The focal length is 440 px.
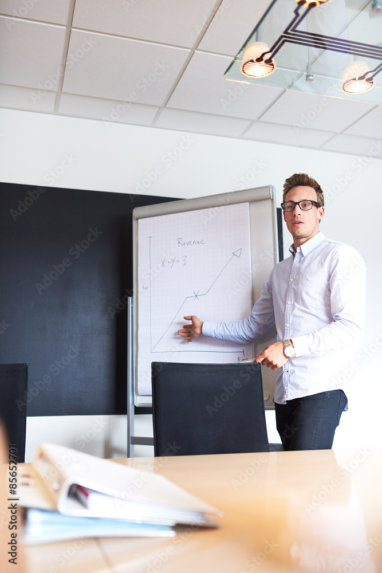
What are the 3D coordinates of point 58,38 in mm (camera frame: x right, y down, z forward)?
(-807, -1510, 2688)

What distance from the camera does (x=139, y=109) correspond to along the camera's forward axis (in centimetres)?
343

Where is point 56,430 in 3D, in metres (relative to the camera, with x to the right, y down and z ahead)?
(-0.93, 0.99, 3.05)

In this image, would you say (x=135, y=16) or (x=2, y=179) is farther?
(x=2, y=179)

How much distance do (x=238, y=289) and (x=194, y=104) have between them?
5.11 ft

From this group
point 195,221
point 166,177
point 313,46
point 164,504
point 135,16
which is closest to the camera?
point 164,504

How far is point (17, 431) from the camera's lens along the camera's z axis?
56.7 inches

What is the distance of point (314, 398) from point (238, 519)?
1.54 metres

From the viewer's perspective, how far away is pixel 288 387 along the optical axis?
2.19m

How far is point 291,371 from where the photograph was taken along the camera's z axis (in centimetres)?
220

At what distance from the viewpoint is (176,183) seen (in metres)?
3.68

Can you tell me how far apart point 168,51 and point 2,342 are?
87.1 inches

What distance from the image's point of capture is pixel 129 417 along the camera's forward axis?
2.94 m

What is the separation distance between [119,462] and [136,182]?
279cm

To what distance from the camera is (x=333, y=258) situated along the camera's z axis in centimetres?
222

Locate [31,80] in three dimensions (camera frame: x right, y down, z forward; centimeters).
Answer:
(-111, -143, 306)

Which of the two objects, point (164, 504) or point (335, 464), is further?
point (335, 464)

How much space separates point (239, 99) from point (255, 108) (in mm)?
188

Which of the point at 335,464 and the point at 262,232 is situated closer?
the point at 335,464

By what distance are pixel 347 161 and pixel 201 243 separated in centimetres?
211

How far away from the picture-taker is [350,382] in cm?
377

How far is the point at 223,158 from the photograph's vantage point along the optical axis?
152 inches

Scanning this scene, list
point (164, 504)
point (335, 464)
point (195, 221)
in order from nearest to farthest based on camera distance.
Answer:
point (164, 504), point (335, 464), point (195, 221)
